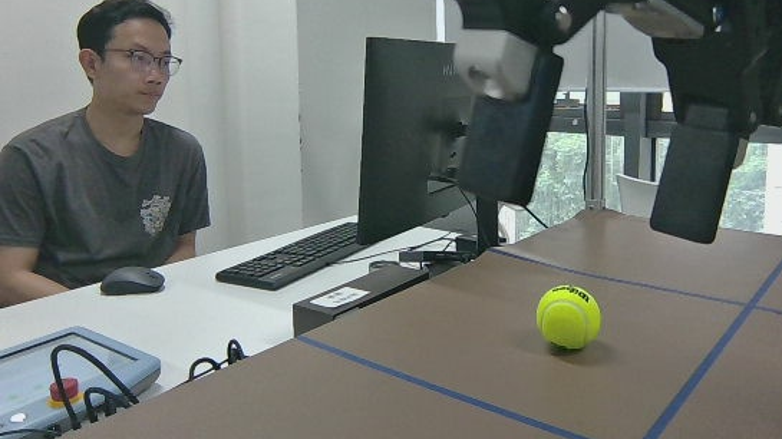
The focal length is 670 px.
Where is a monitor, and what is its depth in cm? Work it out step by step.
Position in the image: (419, 101)
Opposite edges: (427, 222), (436, 42)
Size in the image = √((436 - 427)² + (222 - 42)²) = 180 px
Physical size ≈ 31.3 cm
Distance from the camera = focal length × physical size / size in the image = 670 × 31.3 / 180 = 116.5 cm
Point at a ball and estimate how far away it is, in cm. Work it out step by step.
Position in the image: (568, 316)
Opposite edges: (568, 284), (568, 349)
Size in the image = 349 - 284 = 65 px
Physical size ≈ 6.7 cm
Distance from the camera = focal length × physical size / size in the image = 670 × 6.7 / 65 = 69.1 cm
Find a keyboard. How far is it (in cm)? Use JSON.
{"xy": [289, 263], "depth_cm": 130.0}
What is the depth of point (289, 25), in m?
2.219
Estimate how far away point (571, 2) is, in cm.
16.8
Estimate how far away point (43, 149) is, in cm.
140.1
